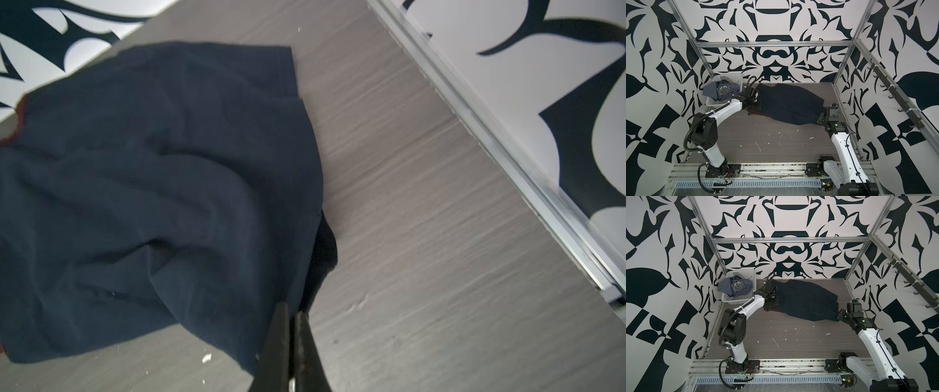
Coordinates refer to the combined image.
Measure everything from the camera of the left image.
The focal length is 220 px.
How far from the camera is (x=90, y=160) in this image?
32.0 cm

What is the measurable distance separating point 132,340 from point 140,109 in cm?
29.5

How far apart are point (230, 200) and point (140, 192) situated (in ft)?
0.433

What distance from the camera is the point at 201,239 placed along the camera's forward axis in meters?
0.261

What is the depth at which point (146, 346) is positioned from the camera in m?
0.269

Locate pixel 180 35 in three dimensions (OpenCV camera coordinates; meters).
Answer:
(-0.209, -0.251, 0.365)

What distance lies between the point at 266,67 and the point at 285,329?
0.316 meters

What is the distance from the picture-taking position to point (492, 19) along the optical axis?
228 millimetres

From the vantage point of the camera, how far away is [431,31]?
27.8 cm

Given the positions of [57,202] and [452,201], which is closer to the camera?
[452,201]

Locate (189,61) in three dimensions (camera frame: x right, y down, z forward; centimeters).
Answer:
(-17.1, -18.6, 32.2)

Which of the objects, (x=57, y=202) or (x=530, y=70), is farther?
(x=57, y=202)

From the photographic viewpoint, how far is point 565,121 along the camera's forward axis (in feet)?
0.700

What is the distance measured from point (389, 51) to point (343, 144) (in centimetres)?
13.2

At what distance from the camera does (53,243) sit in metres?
0.300

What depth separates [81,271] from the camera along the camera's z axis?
28.0cm
